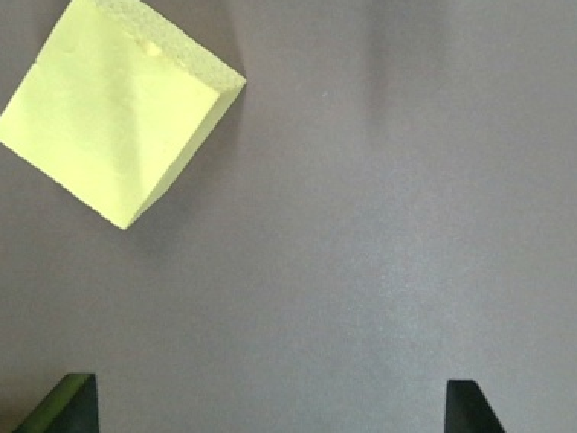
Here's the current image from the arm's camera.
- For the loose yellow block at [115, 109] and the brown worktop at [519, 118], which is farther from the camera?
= brown worktop
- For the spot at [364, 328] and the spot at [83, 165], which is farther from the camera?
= spot at [364, 328]
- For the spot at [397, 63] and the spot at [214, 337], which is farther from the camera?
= spot at [214, 337]
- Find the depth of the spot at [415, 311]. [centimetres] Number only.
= 28.4
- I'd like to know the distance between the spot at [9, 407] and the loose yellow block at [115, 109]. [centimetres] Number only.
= 20.2
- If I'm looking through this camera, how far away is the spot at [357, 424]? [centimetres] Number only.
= 30.6
